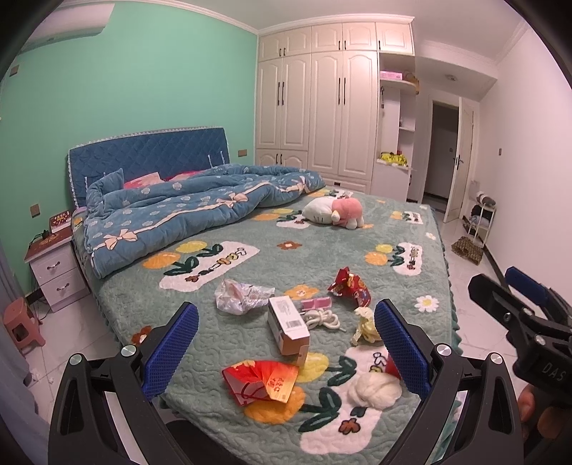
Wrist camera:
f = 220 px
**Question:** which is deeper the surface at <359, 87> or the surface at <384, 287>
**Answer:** the surface at <359, 87>

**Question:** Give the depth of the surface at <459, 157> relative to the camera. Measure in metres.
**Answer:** 2.253 m

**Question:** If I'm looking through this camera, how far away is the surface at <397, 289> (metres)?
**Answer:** 0.541 m

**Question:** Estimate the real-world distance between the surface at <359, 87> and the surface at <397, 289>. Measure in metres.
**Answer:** 2.327 m

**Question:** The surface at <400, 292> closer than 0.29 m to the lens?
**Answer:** no

